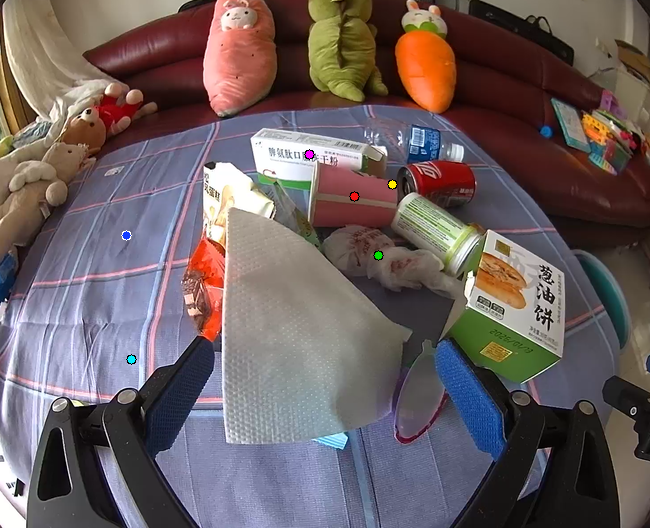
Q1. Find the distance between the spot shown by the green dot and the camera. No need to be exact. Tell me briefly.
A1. 22 cm.

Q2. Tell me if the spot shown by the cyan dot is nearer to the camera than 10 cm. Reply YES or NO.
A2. NO

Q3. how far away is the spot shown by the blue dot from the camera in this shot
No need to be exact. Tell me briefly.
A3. Roughly 30 cm from the viewpoint.

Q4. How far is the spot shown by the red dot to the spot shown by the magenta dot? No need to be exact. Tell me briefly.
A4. Approximately 8 cm.

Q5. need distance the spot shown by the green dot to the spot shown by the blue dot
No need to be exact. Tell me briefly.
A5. Roughly 32 cm.

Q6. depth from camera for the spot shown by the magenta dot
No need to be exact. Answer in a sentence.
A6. It's roughly 29 cm from the lens.

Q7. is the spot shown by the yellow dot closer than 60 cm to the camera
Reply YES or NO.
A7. YES

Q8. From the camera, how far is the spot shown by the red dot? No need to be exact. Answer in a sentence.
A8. Its depth is about 26 cm.

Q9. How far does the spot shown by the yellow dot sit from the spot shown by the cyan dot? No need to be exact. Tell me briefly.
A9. Somewhere around 31 cm.

